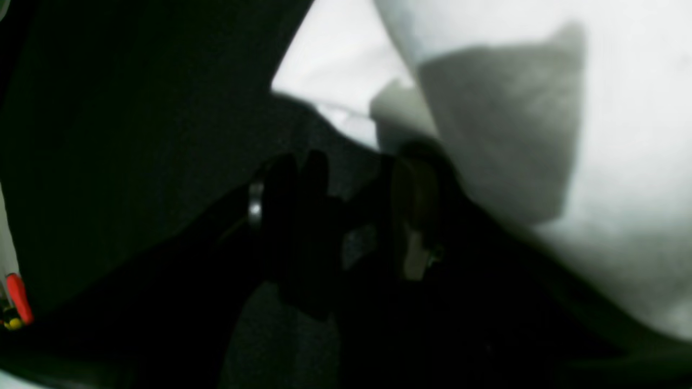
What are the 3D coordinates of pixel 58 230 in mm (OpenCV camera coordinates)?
(-303, 34, 298)

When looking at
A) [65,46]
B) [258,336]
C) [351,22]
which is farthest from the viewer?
[65,46]

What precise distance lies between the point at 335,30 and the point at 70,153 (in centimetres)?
30.4

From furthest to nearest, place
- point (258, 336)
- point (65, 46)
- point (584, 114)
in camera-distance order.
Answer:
1. point (65, 46)
2. point (258, 336)
3. point (584, 114)

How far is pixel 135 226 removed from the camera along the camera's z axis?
0.220 meters

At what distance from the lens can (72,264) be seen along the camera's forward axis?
0.289 m

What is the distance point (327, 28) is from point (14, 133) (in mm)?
426

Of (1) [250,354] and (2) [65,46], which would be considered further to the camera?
(2) [65,46]

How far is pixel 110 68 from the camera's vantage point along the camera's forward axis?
0.215m

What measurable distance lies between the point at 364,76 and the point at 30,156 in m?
0.411

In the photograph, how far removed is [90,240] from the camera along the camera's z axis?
0.880ft

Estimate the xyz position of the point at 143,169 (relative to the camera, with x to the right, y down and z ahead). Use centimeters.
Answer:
(-14.6, -2.0, 20.4)

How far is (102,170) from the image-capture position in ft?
0.797

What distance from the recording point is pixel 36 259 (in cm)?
32.7

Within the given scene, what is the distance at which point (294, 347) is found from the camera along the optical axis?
0.465ft

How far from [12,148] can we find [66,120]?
5.54 inches

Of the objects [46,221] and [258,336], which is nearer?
[258,336]

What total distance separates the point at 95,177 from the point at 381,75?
0.279 meters

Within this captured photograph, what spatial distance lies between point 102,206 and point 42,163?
127mm

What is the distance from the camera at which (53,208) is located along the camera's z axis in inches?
11.74

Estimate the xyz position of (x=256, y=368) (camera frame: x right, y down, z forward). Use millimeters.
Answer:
(-51, 92, 158)

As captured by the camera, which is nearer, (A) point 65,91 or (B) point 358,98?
(B) point 358,98

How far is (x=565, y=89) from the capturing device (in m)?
0.076
